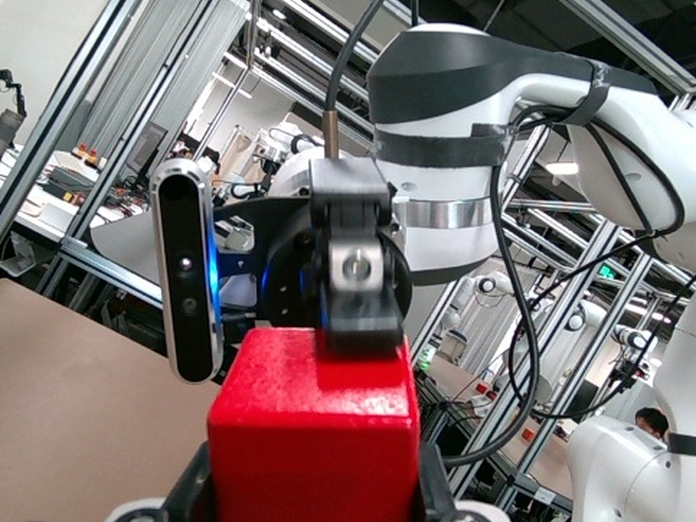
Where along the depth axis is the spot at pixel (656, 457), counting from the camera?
It's about 0.631 m away.
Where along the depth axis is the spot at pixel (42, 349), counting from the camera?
It's about 0.958 m away.
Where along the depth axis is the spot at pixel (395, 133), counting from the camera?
It's about 0.379 m away.
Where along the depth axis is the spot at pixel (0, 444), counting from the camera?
It's about 0.671 m away.
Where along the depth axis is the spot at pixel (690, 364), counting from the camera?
It's about 0.540 m away.
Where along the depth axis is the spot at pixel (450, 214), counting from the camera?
It's about 0.373 m away.
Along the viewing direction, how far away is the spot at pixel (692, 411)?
Close to 0.550 m.
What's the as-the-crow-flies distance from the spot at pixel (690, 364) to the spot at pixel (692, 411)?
0.051 m
